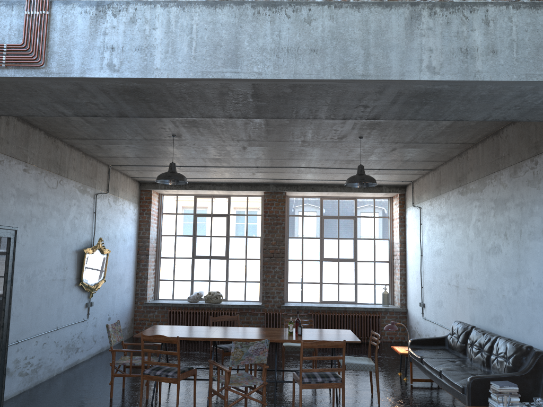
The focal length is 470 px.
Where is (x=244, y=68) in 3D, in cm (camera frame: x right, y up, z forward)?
(-22, 110, 381)

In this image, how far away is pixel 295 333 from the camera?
690cm

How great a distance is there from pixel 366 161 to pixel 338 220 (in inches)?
150

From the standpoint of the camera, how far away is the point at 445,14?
3819mm

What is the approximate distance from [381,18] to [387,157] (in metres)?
5.13

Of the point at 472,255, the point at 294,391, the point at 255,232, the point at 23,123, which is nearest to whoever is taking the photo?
the point at 294,391

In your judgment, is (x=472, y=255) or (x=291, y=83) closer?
(x=291, y=83)

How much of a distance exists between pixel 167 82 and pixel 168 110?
30.2 inches

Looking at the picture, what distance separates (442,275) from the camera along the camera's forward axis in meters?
9.08

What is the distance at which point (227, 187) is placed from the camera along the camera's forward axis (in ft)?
39.6

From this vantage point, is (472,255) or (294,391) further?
(472,255)

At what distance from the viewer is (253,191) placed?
1205cm

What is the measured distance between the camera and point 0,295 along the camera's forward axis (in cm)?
529

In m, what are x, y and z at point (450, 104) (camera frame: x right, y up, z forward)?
(1.65, 0.91, 4.32)

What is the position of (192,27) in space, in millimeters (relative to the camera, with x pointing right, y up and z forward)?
(-647, 1448, 3863)

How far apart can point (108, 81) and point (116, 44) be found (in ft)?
1.01

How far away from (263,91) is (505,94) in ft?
6.83

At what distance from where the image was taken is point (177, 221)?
42.3 ft

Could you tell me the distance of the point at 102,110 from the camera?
15.4ft

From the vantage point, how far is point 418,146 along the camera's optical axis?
25.7ft

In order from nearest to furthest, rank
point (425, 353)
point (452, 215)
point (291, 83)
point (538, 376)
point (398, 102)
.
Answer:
1. point (291, 83)
2. point (398, 102)
3. point (538, 376)
4. point (425, 353)
5. point (452, 215)

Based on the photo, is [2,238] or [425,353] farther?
[425,353]

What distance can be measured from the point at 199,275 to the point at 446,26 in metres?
10.1
